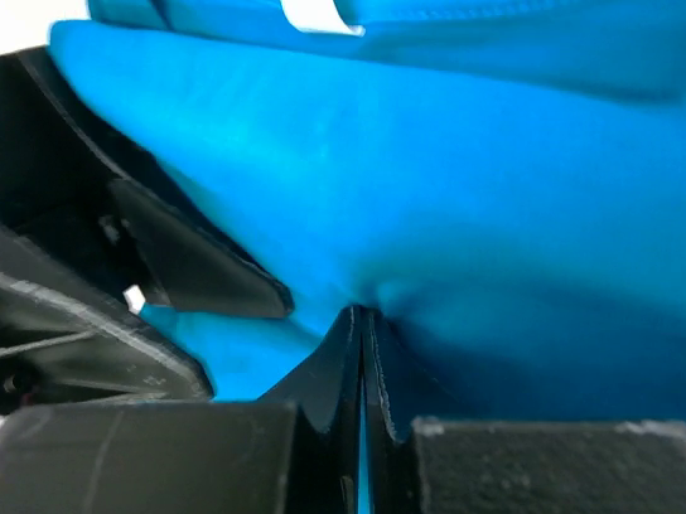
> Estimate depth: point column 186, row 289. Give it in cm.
Maybe 17.6 centimetres.
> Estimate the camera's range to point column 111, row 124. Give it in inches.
About 6.5 inches from the camera.
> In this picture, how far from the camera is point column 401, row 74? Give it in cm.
Roughly 11.6 centimetres from the viewpoint.
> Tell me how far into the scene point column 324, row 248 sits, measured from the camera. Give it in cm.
The depth is 13.8 centimetres.
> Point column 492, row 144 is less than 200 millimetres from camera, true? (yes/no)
yes
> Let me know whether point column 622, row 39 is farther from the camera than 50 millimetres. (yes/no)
yes
